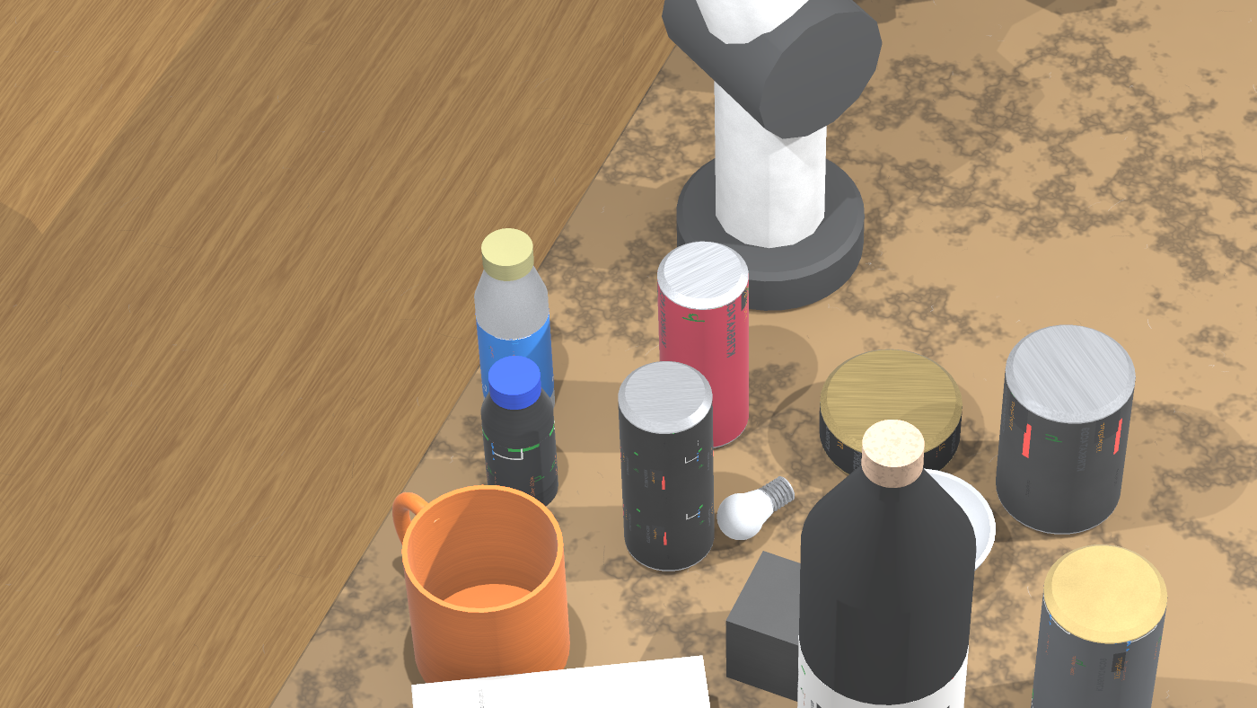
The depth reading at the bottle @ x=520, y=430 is 1.9 meters.
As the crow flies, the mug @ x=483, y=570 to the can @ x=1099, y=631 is 0.4 meters.
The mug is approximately 0.1 meters in width.
